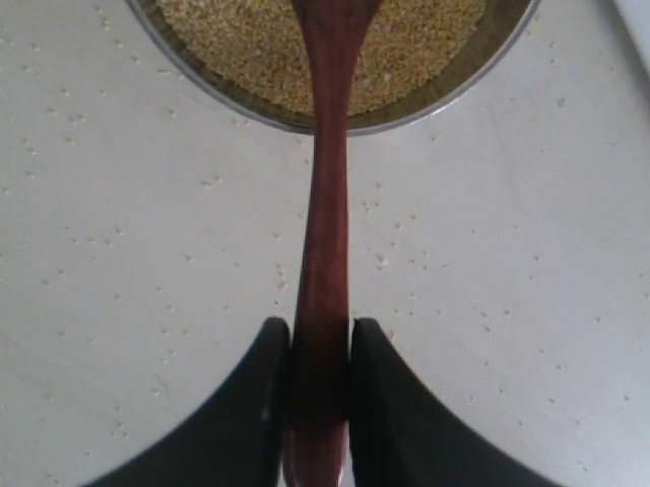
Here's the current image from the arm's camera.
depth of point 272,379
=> 8.7 centimetres
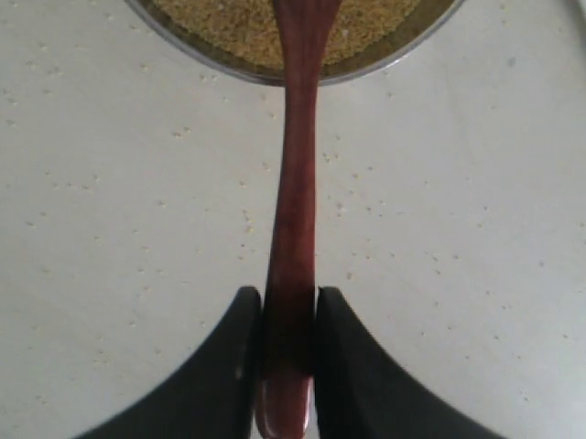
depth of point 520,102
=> 23.5 centimetres
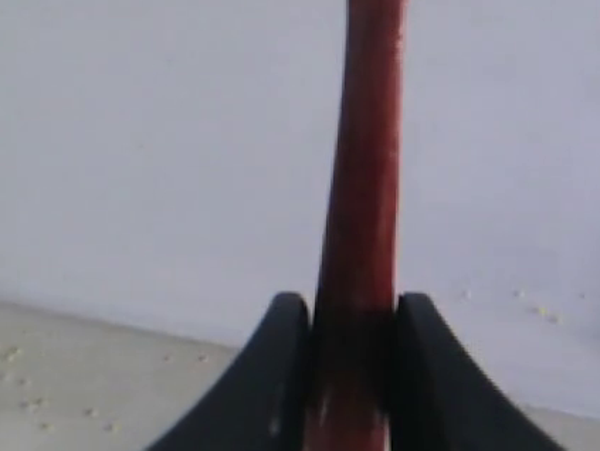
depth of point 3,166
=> 19.9 centimetres
